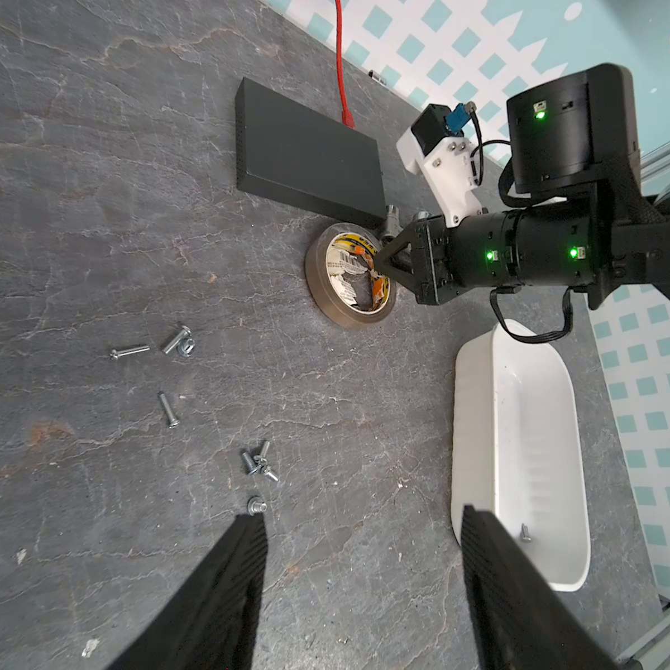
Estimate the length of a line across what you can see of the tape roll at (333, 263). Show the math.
Real span ~ 9.6 cm
Edges: (331, 226), (365, 327)
Apparent span = sqrt((365 - 331)**2 + (327 - 226)**2) = 107 px
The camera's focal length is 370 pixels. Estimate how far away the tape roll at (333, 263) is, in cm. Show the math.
Depth = focal length * real span / apparent span = 370 * 9.6 / 107 = 33.2 cm
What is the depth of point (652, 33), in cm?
53.0
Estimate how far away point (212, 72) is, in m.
0.355
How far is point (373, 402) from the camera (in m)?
0.357
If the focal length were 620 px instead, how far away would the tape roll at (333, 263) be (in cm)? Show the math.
Depth = focal length * real span / apparent span = 620 * 9.6 / 107 = 55.6 cm
